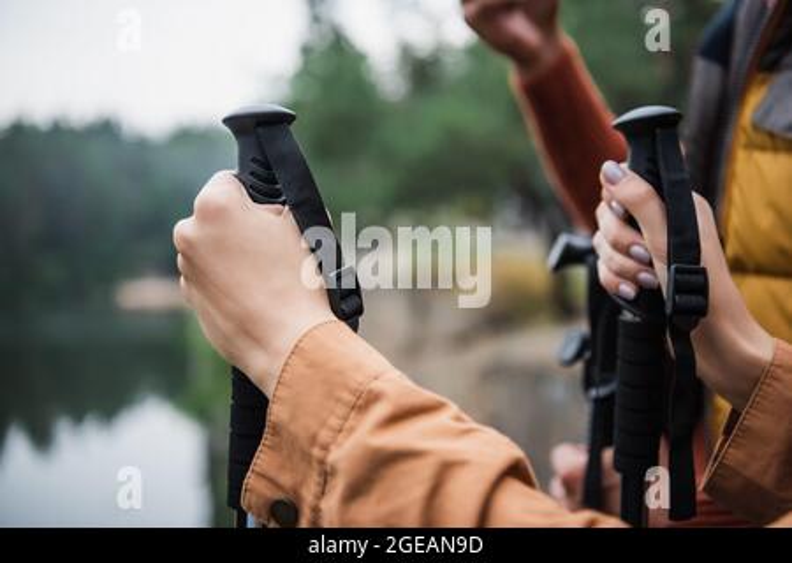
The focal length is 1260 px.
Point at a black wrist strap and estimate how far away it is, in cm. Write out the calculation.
Pixel: (682, 319)
Endpoints: (674, 132), (685, 516)
Size in the image = √((685 − 674)² + (516 − 132)²) = 384 px
Physical size ≈ 24.8 cm
Distance from the camera = focal length × physical size ÷ size in the image = 1260 × 24.8 ÷ 384 = 81.4 cm
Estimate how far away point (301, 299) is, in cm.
74.3
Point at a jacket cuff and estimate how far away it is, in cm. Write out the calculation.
Pixel: (307, 423)
Endpoints: (264, 525), (345, 326)
Size in the image = √((345 − 264)² + (525 − 326)²) = 215 px
Physical size ≈ 12.2 cm
Distance from the camera = focal length × physical size ÷ size in the image = 1260 × 12.2 ÷ 215 = 71.5 cm
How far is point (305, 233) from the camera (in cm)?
75.2
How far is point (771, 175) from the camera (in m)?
1.01
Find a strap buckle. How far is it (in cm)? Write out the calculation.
Pixel: (687, 296)
Endpoints: (685, 329), (689, 264)
Size in the image = √((689 − 685)² + (329 − 264)²) = 65 px
Physical size ≈ 4.2 cm
Distance from the camera = focal length × physical size ÷ size in the image = 1260 × 4.2 ÷ 65 = 81.4 cm
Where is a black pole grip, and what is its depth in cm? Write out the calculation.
Pixel: (242, 384)
Endpoints: (238, 525), (259, 106)
Size in the image = √((259 − 238)² + (525 − 106)²) = 420 px
Physical size ≈ 26.0 cm
Distance from the camera = focal length × physical size ÷ size in the image = 1260 × 26.0 ÷ 420 = 78.0 cm
